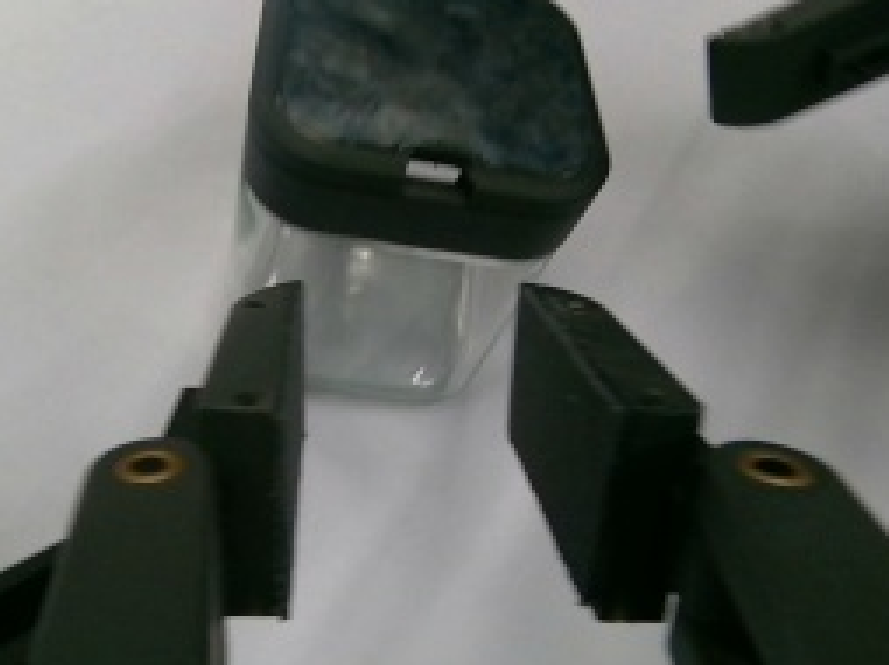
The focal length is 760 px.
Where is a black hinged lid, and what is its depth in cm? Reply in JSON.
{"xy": [425, 145], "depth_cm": 14.2}
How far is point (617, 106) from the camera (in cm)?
30.8
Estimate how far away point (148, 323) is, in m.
0.21
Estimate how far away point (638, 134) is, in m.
0.30
